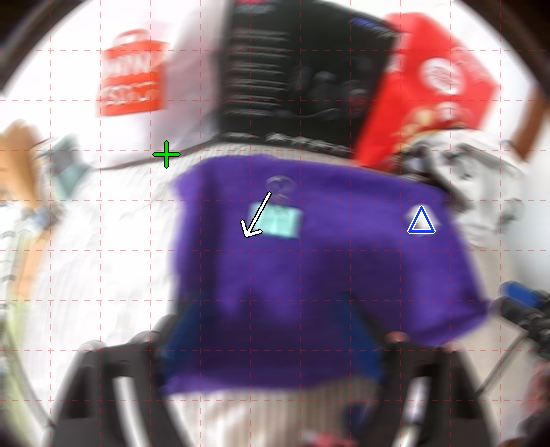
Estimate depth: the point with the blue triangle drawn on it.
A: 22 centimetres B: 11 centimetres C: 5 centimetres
A
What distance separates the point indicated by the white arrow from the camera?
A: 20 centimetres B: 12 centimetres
A
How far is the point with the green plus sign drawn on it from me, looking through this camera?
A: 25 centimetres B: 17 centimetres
A
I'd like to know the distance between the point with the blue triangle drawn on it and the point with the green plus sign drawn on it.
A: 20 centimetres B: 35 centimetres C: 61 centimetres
B
